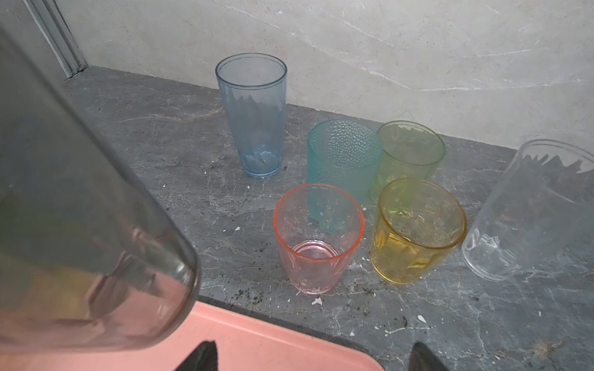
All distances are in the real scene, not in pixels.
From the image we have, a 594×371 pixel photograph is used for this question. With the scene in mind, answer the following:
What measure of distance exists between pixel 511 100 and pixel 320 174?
0.397 metres

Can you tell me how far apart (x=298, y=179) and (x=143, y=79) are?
1.408 feet

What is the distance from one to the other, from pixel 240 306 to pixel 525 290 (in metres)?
0.326

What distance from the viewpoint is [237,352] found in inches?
9.81

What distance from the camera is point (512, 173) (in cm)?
23.9

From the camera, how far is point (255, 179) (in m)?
0.407

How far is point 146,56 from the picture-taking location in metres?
0.611

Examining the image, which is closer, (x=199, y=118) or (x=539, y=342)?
(x=539, y=342)

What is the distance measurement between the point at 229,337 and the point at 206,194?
7.47 inches

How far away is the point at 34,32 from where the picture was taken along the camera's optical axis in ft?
1.972

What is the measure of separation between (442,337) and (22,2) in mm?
891

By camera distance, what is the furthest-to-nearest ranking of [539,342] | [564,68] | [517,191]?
[564,68]
[539,342]
[517,191]

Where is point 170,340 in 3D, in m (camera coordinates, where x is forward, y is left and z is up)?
(0.256, 0.119, -0.139)

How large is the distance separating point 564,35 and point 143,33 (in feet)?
2.380

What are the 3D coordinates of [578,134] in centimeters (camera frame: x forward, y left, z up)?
(43.9, -48.7, 8.3)

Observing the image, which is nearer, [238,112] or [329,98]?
[238,112]

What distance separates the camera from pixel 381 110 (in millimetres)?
522

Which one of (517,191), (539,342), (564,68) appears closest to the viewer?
(517,191)

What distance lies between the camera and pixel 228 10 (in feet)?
1.637

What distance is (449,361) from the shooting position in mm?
244

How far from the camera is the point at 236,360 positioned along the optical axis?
0.244 meters

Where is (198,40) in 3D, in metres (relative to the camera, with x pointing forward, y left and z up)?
(0.552, 0.191, 0.264)

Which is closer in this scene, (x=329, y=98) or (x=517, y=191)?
(x=517, y=191)
